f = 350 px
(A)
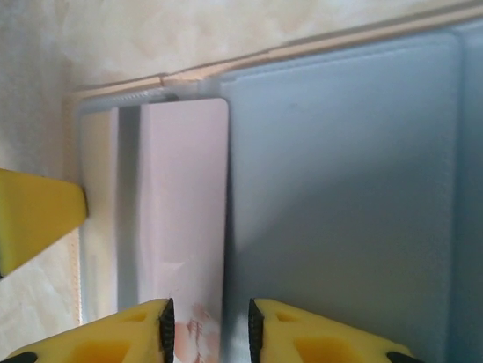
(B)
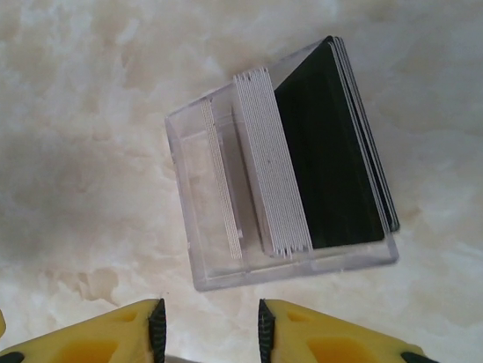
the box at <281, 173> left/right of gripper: Right
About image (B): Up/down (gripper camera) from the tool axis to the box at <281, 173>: Up
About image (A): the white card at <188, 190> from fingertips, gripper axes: 0.7 cm left, 2.3 cm up and 3.0 cm forward
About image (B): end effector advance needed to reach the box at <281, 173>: 7.1 cm
